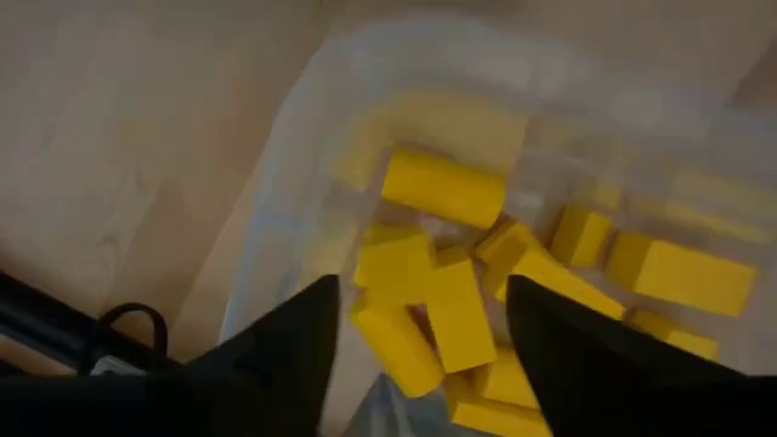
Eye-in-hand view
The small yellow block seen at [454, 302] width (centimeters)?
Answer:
~2.8 cm
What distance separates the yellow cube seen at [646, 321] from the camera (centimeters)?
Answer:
~22.3 cm
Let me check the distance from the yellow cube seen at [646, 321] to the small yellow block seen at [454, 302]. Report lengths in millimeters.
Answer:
~115 mm
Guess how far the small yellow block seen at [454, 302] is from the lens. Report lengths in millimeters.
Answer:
~207 mm
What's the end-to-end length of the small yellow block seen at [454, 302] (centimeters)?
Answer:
~6.5 cm
